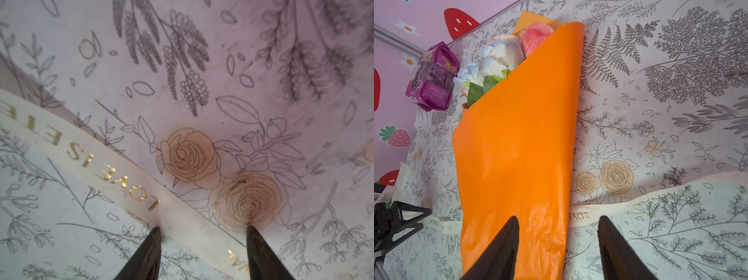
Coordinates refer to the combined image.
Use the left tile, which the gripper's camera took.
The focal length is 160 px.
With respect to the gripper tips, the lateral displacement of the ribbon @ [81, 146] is 6 cm left.
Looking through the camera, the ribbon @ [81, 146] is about 8 cm away.
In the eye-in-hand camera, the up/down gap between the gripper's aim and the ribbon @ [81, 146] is 5 cm up.
